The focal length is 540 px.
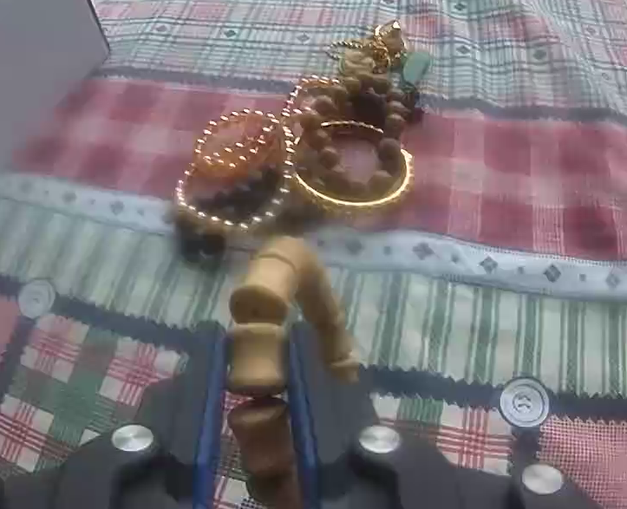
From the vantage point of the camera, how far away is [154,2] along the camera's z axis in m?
0.380

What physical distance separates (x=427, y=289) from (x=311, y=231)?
65mm

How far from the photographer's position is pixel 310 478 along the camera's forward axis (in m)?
0.078

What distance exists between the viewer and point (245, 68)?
33.1cm

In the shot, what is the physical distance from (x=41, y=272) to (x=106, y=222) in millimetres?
47

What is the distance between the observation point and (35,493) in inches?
2.72

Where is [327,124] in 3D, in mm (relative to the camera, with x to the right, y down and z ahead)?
(8, -72, 290)

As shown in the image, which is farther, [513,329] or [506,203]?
[506,203]

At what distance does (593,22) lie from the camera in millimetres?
339

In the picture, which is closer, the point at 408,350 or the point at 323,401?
the point at 323,401

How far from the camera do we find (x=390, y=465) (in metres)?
0.077

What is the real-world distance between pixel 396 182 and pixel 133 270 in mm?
145

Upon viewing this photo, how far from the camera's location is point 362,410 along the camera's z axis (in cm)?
9.3

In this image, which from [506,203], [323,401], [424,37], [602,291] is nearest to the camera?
[323,401]

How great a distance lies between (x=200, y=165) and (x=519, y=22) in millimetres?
240

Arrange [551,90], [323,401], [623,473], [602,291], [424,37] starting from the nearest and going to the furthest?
[323,401]
[623,473]
[602,291]
[551,90]
[424,37]

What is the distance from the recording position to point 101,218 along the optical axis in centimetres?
28.2

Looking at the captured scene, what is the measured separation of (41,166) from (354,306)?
0.698 feet

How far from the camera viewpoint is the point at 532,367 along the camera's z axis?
0.738 ft

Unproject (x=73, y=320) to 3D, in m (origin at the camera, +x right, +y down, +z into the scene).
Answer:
(-0.122, 0.036, 0.253)

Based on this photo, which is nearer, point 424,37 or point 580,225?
point 580,225

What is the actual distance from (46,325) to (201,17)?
250 millimetres

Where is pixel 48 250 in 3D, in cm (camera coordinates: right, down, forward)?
(-14.8, 0.0, 27.3)
